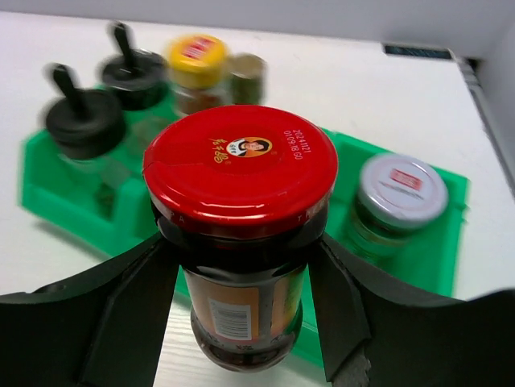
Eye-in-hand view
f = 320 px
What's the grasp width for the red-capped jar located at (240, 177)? Approximately 5.1 centimetres
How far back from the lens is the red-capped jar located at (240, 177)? Approximately 9.5 centimetres
